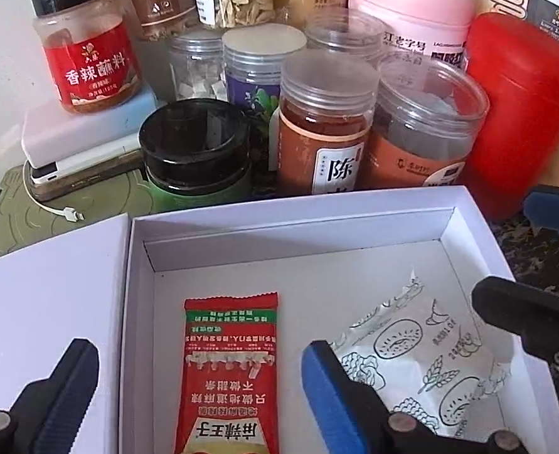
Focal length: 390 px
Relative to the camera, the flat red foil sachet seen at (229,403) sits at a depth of 19.7 centimetres.
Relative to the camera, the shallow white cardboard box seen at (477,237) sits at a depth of 23.9 centimetres.
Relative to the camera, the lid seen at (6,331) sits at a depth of 18.2 centimetres.
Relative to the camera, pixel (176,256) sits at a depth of 24.9 centimetres.
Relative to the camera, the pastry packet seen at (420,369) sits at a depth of 17.6 centimetres.
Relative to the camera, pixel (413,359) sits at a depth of 18.0 centimetres.
